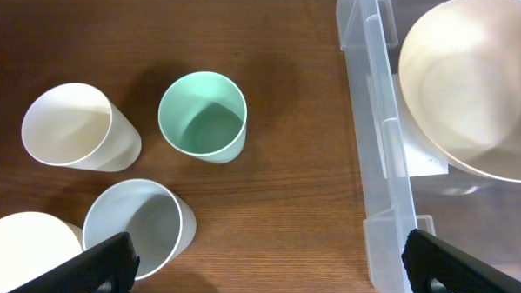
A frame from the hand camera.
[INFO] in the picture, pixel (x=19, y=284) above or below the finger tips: Below.
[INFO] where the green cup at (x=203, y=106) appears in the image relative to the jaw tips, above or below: Above.
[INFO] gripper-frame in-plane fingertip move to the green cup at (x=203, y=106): 7 cm left and 2 cm down.
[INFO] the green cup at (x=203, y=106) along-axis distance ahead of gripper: 22 cm.
